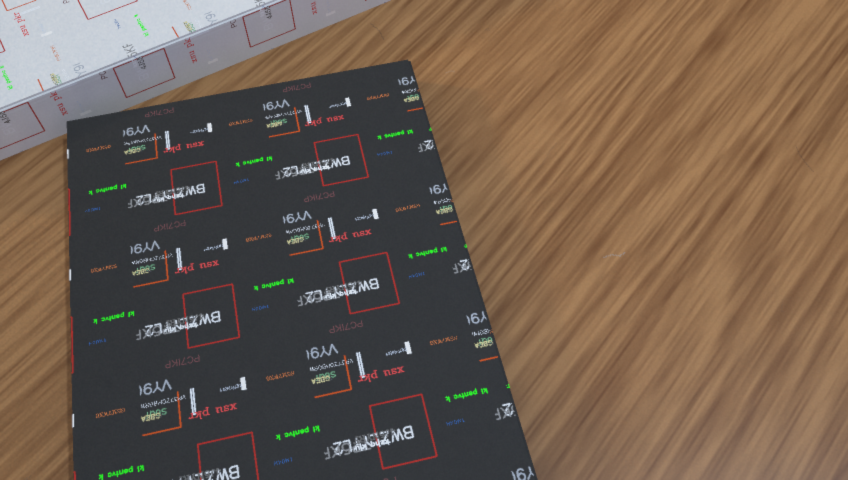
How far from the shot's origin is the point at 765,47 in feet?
1.23

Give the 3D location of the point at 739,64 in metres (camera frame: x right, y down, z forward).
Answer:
(0.133, -0.074, 0.369)

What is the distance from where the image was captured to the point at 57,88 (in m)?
0.34

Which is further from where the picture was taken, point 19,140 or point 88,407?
point 19,140

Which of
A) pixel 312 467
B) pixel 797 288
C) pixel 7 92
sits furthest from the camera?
pixel 7 92

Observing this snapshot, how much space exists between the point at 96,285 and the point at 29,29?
0.12 meters

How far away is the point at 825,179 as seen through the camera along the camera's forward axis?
1.105 ft

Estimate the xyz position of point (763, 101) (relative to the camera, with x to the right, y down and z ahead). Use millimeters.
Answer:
(139, -57, 358)

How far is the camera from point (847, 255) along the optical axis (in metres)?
0.32

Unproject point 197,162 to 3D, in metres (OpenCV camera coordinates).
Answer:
(-0.085, -0.029, 0.329)

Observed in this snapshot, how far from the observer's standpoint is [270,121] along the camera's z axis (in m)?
0.34

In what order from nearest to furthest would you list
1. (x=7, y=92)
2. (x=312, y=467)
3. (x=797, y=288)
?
(x=312, y=467) → (x=797, y=288) → (x=7, y=92)

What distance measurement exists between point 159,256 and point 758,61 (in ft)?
0.84

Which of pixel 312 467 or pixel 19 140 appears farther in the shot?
pixel 19 140

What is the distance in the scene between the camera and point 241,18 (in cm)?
35.6

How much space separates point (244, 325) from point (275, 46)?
0.14 metres

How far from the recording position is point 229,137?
335 millimetres

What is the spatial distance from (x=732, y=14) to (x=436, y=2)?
0.427 feet

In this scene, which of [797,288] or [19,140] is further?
[19,140]

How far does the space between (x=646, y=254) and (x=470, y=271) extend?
0.07m

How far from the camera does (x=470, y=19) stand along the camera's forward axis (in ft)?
1.26

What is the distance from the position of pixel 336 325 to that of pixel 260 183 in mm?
66

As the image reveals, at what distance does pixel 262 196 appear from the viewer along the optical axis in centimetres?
32.1
